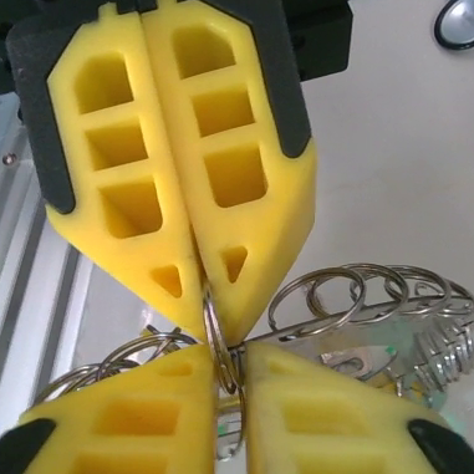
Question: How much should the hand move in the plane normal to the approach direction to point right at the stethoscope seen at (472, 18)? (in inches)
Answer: Shift 6.1 in right and 1.3 in up.

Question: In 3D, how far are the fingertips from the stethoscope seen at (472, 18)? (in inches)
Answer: I'd put it at 12.0 in.

